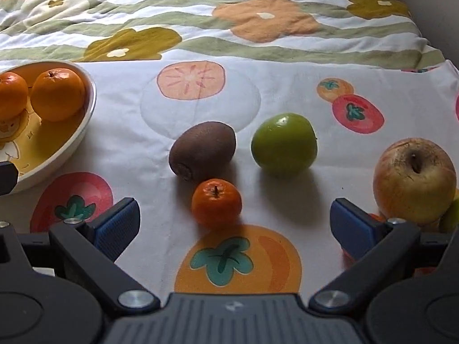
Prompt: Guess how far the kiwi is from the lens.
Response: 10.6 in

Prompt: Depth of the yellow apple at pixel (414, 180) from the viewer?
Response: 8.6 in

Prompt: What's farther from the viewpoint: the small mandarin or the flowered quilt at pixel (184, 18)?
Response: the flowered quilt

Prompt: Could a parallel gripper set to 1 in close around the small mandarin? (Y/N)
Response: N

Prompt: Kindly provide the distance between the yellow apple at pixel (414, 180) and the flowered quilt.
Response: 30.7 in

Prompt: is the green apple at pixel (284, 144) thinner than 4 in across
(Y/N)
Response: Y

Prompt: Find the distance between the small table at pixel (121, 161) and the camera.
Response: 11.7 in

